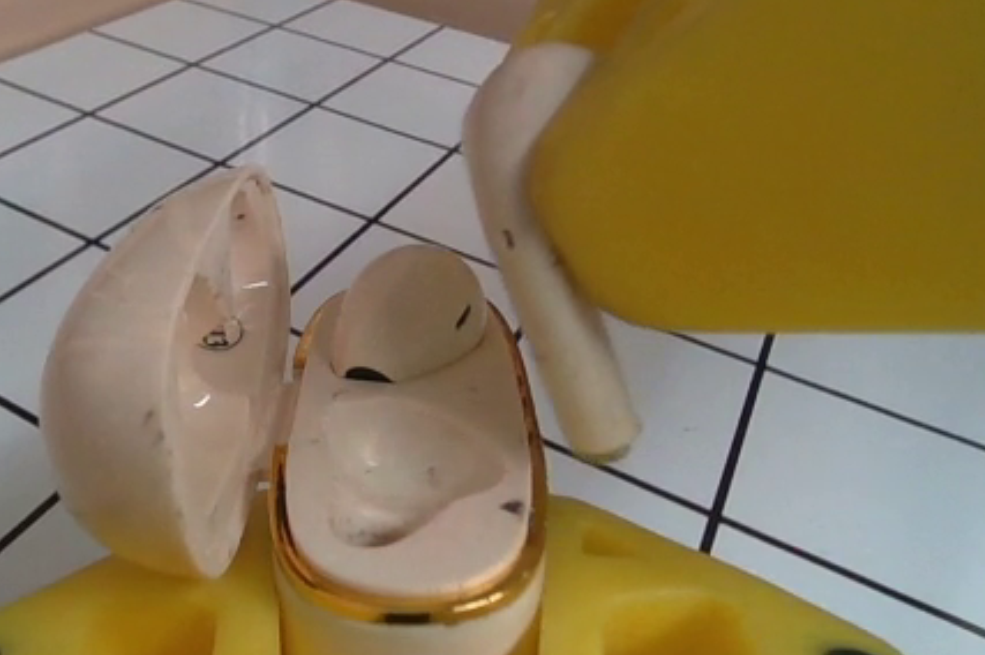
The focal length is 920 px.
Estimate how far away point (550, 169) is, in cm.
6.2
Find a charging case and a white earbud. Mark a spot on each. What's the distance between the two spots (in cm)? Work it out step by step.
Charging case: at (404, 492), depth ≈ 7.3 cm
White earbud: at (416, 307), depth ≈ 8.8 cm
Offset across the image ≈ 1.4 cm
Depth offset = 8.8 - 7.3 = 1.5 cm
Straight-line distance = √(offset across the image² + depth offset²) = √(1.4² + 1.5²) = 2.1 cm
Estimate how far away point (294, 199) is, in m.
0.491
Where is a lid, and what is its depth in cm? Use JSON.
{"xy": [164, 374], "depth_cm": 6.2}
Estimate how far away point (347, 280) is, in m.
0.429
